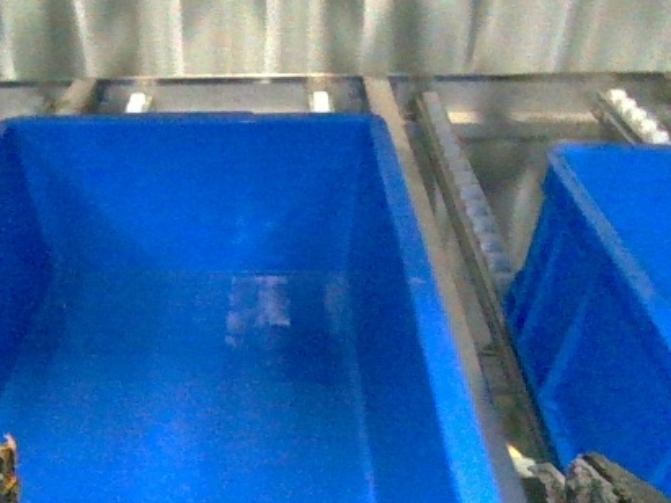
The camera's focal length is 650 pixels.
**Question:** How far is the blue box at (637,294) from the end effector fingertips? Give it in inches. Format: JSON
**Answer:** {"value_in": 16}

